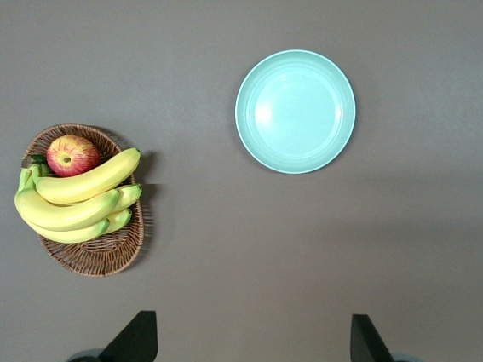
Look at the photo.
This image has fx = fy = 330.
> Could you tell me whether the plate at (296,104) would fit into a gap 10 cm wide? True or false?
false
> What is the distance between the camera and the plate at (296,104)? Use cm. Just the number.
56.0
